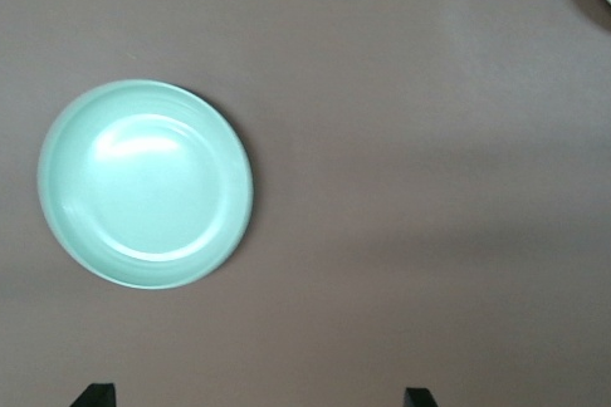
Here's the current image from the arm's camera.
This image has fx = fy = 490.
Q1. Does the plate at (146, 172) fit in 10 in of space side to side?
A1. yes

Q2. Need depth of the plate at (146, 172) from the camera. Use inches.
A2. around 19.0 in

